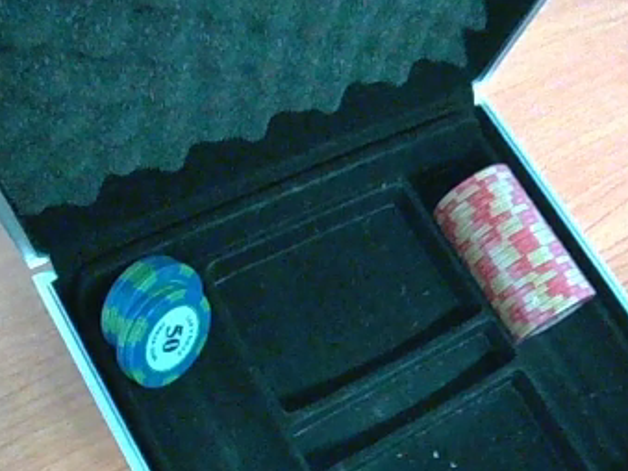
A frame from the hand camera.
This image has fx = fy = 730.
- Is the spot at 84,52 less than 40 cm away from where the picture was taken?
- Yes.
- what depth is the spot at 186,295 at
- ~27.4 cm.
- Say which is nearer to the lens: the spot at 97,149 or the spot at 352,80.
- The spot at 97,149.
- The spot at 304,407 to the spot at 186,295, how far?
- ~6.3 cm.
- what depth is the spot at 199,321 at
- ~28.4 cm.
- Give the depth of the spot at 304,407 relative to the camera.
- ~28.5 cm.
- In this picture, how far from the camera is the spot at 499,451?
- ~28.5 cm.
